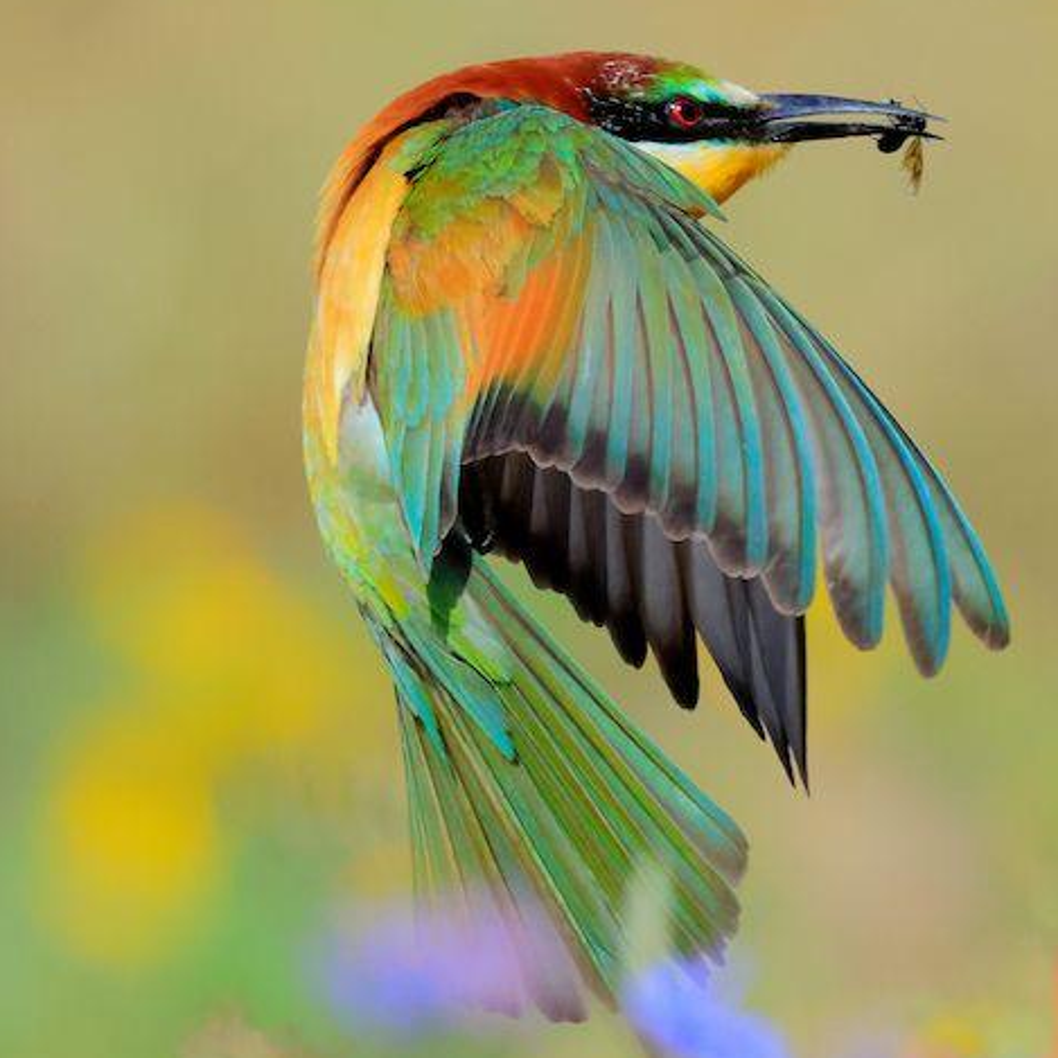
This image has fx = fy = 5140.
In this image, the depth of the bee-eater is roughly 76.0 centimetres.
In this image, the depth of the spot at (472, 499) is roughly 82.2 centimetres.
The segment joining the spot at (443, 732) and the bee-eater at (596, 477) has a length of 9.3 centimetres.
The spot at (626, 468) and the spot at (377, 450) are 10.6 centimetres apart.
